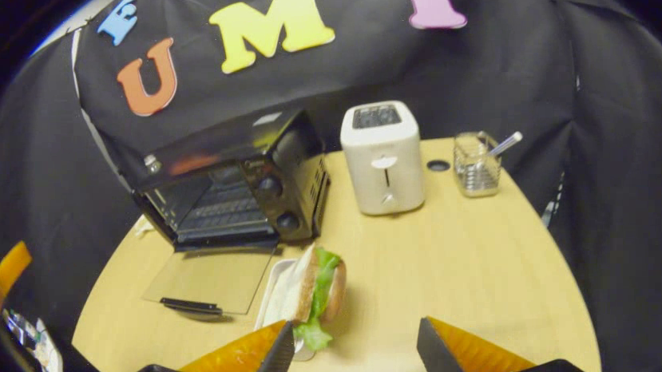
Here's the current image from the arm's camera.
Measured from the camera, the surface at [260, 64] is 65.8 cm away.
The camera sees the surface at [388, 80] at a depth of 63.7 cm.
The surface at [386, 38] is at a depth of 56.8 cm.
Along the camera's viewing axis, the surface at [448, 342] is 9.3 cm out.
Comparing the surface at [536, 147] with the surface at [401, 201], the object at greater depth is the surface at [536, 147].
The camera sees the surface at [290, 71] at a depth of 66.1 cm.
